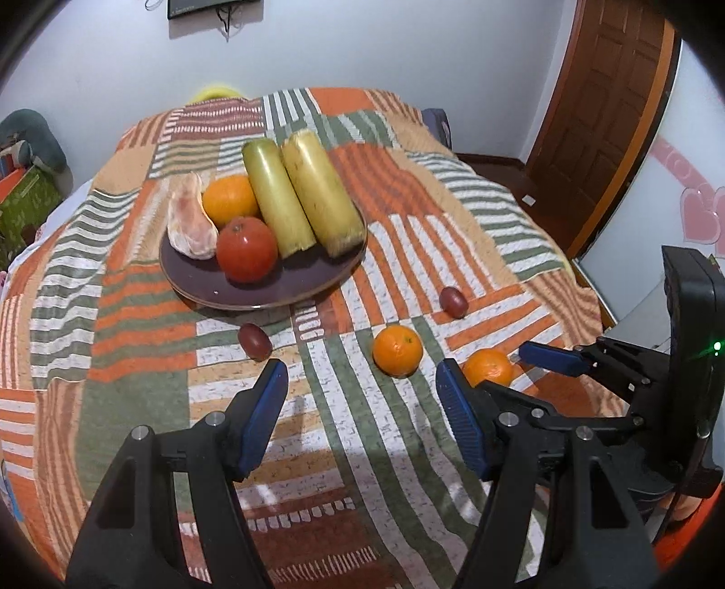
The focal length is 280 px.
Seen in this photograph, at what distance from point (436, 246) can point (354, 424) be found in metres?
0.19

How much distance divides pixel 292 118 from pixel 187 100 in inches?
36.84

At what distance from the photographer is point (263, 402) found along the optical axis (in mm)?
84

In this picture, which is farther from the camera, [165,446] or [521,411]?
[521,411]

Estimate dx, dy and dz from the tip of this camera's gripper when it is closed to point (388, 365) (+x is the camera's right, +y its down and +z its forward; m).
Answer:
(0.016, 0.012, 0.044)

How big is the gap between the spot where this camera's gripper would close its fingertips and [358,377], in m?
0.05

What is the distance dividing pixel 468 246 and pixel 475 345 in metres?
0.11

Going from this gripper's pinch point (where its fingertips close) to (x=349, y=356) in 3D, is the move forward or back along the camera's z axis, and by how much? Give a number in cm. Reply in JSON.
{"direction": "forward", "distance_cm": 5.5}

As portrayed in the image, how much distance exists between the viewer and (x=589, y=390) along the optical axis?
7.14 inches

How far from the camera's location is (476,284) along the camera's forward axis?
0.809 feet

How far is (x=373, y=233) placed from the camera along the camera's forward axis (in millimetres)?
256

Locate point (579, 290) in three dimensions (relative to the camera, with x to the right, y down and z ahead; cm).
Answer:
(27.9, -0.2, 28.2)

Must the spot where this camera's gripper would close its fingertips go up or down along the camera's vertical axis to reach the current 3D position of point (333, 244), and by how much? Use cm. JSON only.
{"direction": "up", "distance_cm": 7.0}

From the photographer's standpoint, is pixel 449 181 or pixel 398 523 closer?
pixel 398 523

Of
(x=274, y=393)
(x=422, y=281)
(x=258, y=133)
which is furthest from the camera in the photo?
(x=258, y=133)

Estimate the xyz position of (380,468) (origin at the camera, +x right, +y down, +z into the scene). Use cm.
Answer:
(1.0, 10.2, 13.8)

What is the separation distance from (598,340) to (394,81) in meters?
1.48

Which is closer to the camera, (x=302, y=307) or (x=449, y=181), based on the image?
(x=302, y=307)

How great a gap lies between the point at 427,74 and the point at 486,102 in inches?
19.42

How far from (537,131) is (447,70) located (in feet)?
3.08

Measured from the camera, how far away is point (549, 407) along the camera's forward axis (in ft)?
0.37

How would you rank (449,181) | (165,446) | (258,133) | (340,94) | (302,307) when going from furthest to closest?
1. (340,94)
2. (258,133)
3. (449,181)
4. (302,307)
5. (165,446)

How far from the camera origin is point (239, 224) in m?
0.18

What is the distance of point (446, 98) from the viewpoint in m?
1.27

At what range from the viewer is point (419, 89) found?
3.923 feet

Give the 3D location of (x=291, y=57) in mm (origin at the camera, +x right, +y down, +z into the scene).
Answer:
(-322, -1038, 872)

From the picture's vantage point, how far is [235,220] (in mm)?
188
